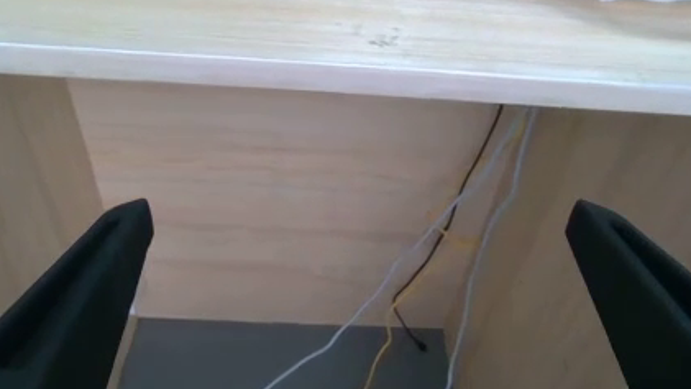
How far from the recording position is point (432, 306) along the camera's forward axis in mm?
1260

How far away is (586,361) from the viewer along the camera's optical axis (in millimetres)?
711

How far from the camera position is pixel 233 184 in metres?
1.007

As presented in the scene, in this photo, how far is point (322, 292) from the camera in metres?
1.224

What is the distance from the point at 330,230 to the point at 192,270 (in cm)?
32.7

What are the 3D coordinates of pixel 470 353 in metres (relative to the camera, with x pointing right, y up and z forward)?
(0.259, -0.335, 1.116)

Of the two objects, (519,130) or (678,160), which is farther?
(519,130)

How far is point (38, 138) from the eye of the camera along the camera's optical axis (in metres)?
0.785

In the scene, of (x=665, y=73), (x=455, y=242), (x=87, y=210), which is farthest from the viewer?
(x=455, y=242)

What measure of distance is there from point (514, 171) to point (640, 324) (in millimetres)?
873

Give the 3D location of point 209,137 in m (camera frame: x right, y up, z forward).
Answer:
(-0.239, 0.098, 0.937)

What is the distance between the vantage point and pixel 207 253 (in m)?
1.133

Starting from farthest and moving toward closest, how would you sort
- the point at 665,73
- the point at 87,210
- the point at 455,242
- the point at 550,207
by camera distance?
the point at 455,242 → the point at 87,210 → the point at 550,207 → the point at 665,73

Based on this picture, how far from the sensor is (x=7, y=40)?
1.005 ft

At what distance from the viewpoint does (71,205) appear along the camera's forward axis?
890 mm

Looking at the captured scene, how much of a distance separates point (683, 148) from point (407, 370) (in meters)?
0.823

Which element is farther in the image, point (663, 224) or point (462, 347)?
point (462, 347)

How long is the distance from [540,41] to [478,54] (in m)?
0.050

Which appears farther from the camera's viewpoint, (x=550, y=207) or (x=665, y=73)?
(x=550, y=207)

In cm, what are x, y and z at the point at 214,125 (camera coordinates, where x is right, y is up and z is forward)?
(-22.6, 11.6, 92.2)

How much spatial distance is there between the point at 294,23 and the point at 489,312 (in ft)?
2.667

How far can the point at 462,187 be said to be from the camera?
1024mm

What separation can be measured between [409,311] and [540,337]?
471 millimetres
